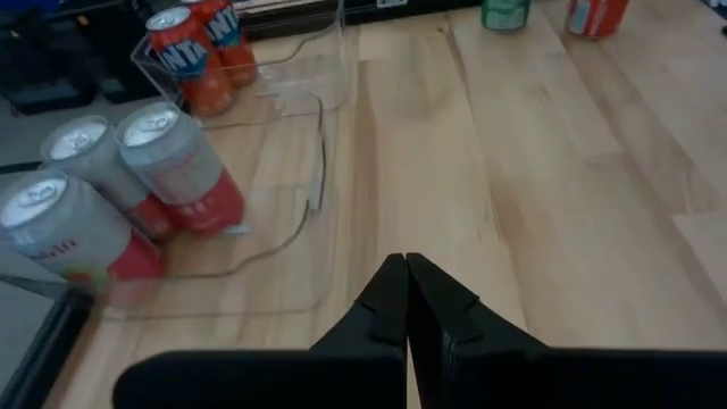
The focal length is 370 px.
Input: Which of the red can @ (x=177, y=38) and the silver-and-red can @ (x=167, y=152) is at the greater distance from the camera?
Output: the red can
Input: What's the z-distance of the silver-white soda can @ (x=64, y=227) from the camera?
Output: roughly 26.3 cm
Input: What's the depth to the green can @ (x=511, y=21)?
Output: roughly 51.4 cm
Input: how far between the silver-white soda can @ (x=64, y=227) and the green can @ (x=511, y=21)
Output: roughly 56.5 cm
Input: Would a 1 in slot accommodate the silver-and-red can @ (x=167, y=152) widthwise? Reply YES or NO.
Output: NO
